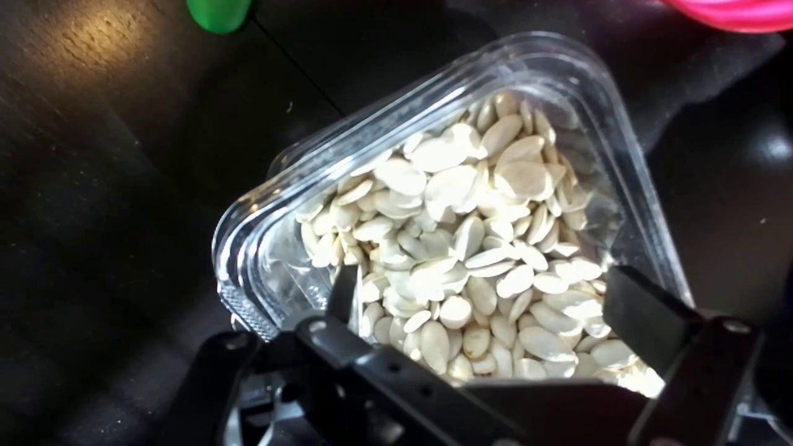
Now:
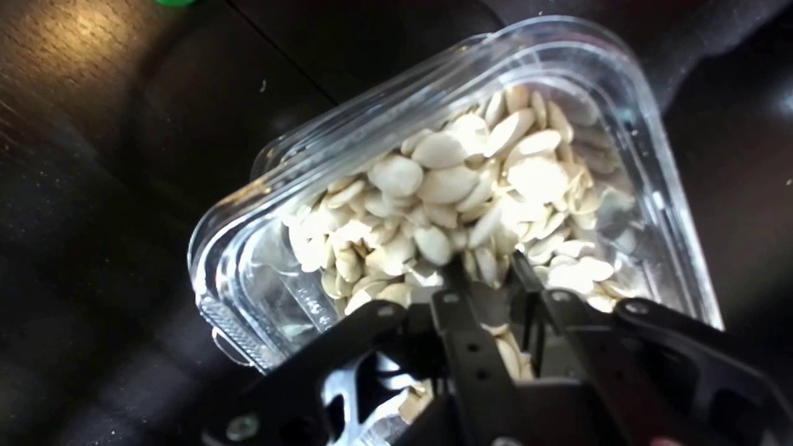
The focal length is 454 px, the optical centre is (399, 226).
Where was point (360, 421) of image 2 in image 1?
moved
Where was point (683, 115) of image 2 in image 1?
[668, 157]
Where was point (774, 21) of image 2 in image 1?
[750, 77]
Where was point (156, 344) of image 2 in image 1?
[168, 338]
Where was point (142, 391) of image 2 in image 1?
[150, 383]
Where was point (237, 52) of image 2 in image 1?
[269, 76]
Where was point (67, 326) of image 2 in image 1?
[87, 316]
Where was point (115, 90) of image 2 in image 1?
[157, 103]
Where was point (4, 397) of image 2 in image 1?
[19, 381]
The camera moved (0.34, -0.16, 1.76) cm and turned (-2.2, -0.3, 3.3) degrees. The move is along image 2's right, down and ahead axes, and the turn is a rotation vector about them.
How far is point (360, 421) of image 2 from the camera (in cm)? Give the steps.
Match in image 1: it moved, so can't triangulate
Depth by eye ~ 11.0 cm
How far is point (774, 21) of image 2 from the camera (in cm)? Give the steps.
Match in image 1: (750, 77)
Lens distortion: small
Corrected for the turn = (750, 77) rotated by (2.2, 0.3, -3.3) degrees = (749, 36)
Shift in x = 749 - 774 = -25 px
Pixels from centre = 749 - 399 = 350 px
Depth = (focal length * move right - pixels from centre * move ahead) / shift = (454 * 0.34 - 350 * 1.76) / (-25) = (154.36 - 616) / (-25) = -461.64 / (-25) = 18.5 cm
